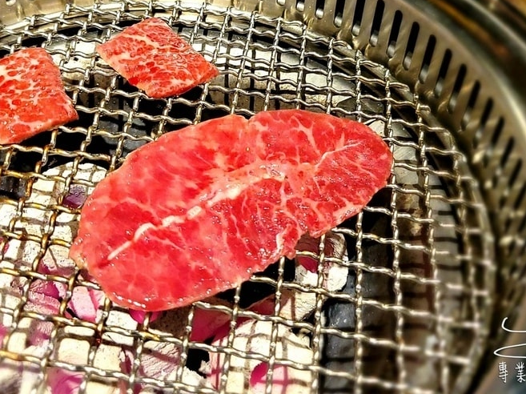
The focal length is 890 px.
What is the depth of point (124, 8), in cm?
40.8
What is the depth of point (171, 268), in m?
0.307
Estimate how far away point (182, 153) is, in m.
0.340
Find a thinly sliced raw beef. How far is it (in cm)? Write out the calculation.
Pixel: (222, 203)
Opposite edges: (77, 260), (382, 140)
Apparent span = sqrt((382 - 77)**2 + (260 - 140)**2) = 328 px
Real span ~ 12.0 cm
Distance from the camera = focal length * real span / apparent span = 890 * 12.0 / 328 = 32.6 cm
